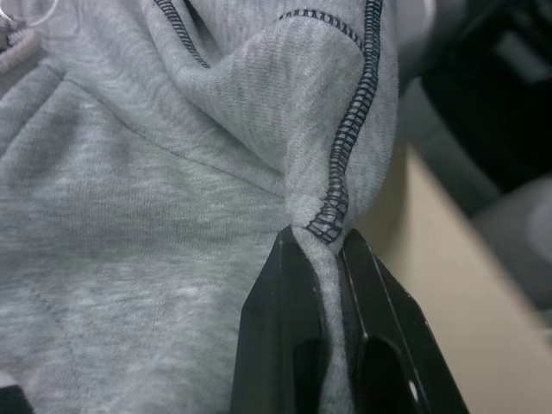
(1) Depth reading at the jacket at <332, 212>? Measure in cm.
Solution: That's 8 cm.
(2) Which one's nearer, the point at <97, 314> or the point at <396, 336>?
Solution: The point at <396, 336>, it seems.
(3) Camera-to-point at <321, 275> range? Measure in cm.
Solution: It's about 7 cm away.
